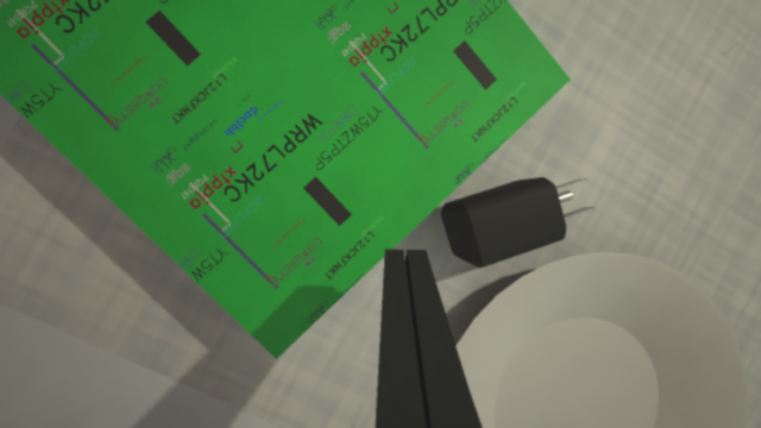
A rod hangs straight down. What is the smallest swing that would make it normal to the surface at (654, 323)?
26 deg

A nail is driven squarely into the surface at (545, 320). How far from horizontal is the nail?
64 deg

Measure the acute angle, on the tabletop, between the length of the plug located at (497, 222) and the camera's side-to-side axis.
17 deg

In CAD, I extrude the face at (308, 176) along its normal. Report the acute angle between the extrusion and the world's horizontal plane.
90 deg

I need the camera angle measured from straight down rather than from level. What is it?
7 deg

